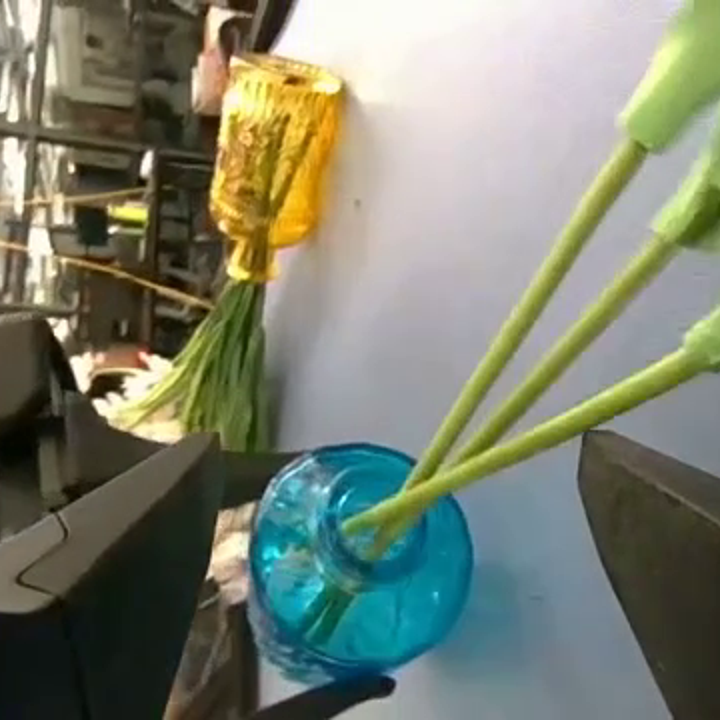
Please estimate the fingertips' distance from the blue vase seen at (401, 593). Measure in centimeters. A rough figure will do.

It measures 7 cm.

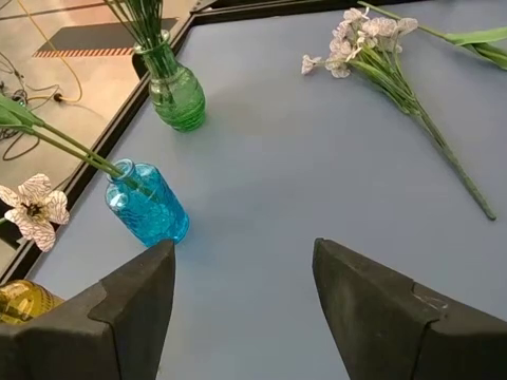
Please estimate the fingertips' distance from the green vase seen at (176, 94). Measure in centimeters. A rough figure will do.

It measures 39 cm.

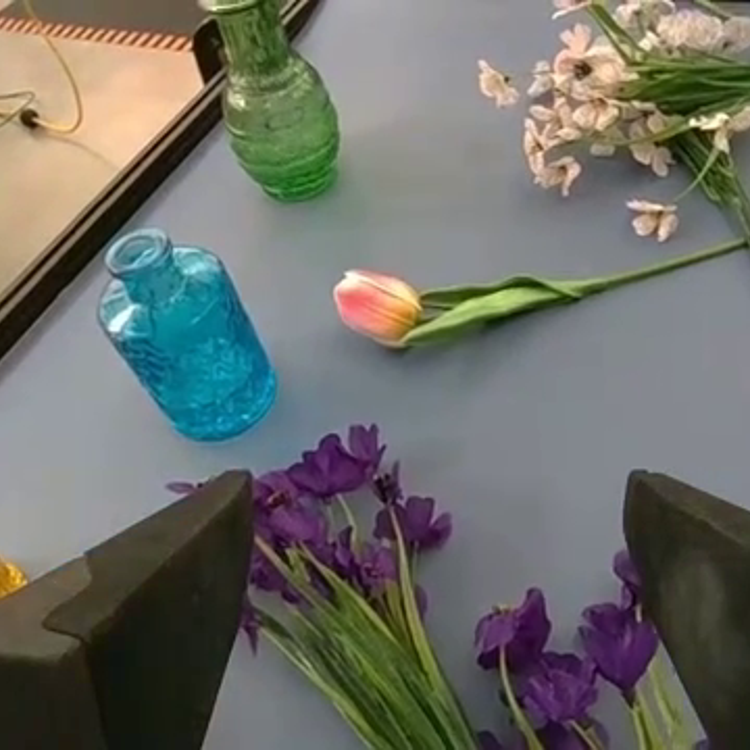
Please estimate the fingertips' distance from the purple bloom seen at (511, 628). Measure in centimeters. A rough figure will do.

It measures 15 cm.

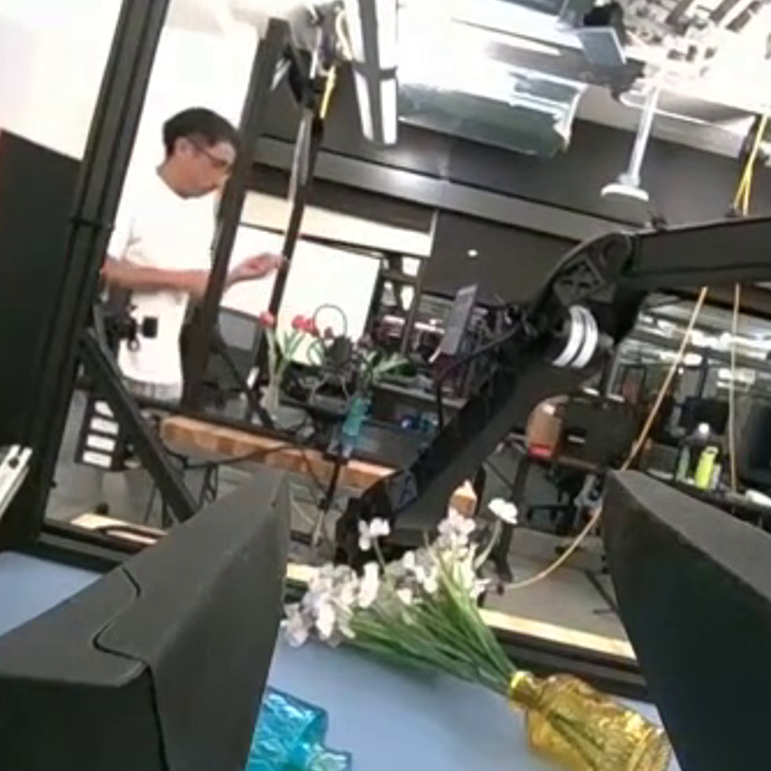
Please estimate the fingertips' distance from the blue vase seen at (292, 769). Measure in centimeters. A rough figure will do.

It measures 40 cm.

